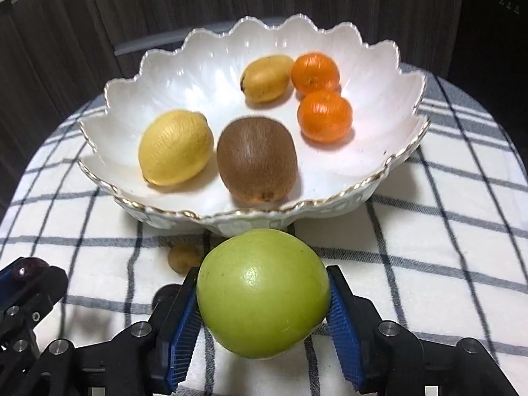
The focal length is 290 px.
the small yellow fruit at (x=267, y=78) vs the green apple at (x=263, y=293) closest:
the green apple
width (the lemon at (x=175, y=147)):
6.0 centimetres
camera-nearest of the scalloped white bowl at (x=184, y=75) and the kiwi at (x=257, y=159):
the kiwi
